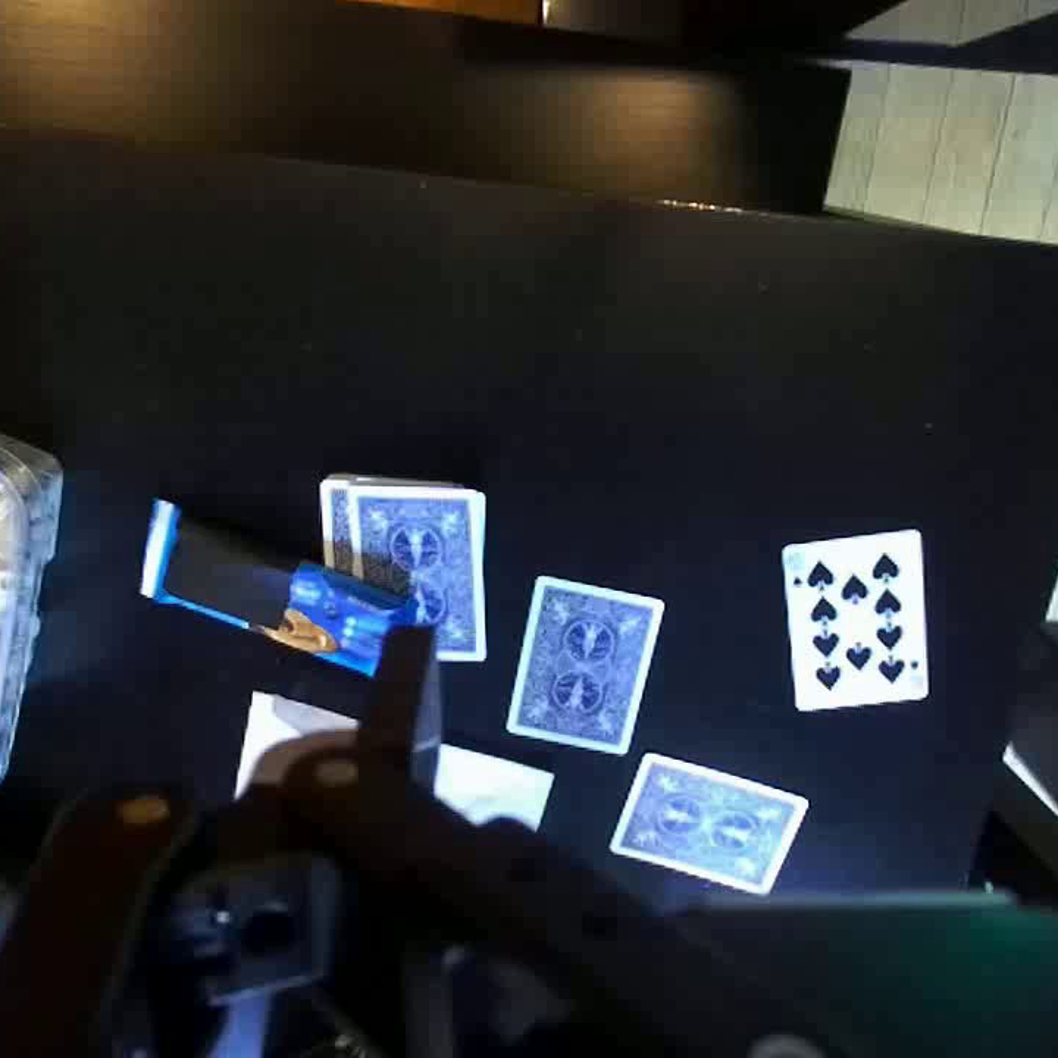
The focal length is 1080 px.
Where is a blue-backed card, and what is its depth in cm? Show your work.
Location: (591, 629)
Opposite edges: (522, 653), (646, 678)
Apparent size = √((646 - 522)² + (678 - 653)²) = 126 px
Real size ≈ 6.4 cm
Distance from the camera = focal length × real size / apparent size = 1080 × 6.4 / 126 = 54.9 cm
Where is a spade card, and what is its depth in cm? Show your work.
Location: (853, 578)
Opposite edges: (787, 627), (925, 614)
Apparent size = √((925 - 787)² + (627 - 614)²) = 139 px
Real size ≈ 6.5 cm
Distance from the camera = focal length × real size / apparent size = 1080 × 6.5 / 139 = 50.5 cm
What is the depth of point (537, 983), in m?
0.08
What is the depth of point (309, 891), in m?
0.11
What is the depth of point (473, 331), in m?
0.49
